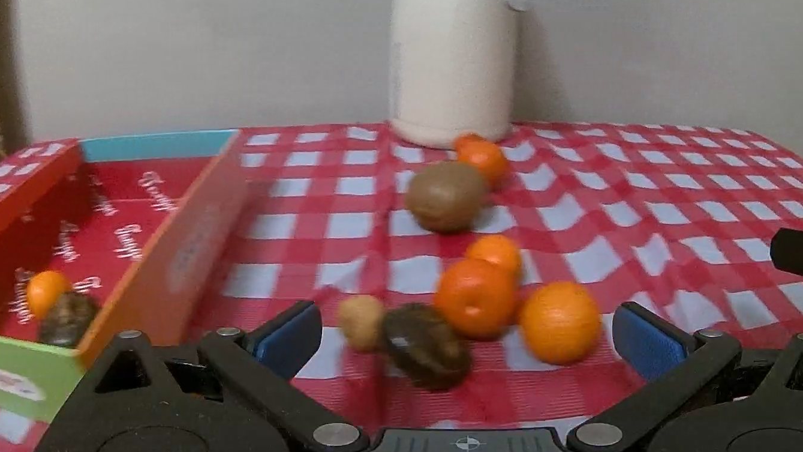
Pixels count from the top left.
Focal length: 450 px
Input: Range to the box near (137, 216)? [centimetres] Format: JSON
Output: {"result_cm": 28.9}
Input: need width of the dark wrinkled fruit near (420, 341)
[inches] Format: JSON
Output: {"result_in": 1.1}
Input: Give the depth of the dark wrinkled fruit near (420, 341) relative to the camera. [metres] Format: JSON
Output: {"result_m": 0.172}
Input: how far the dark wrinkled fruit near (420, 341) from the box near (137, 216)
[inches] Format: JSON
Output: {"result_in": 10.8}
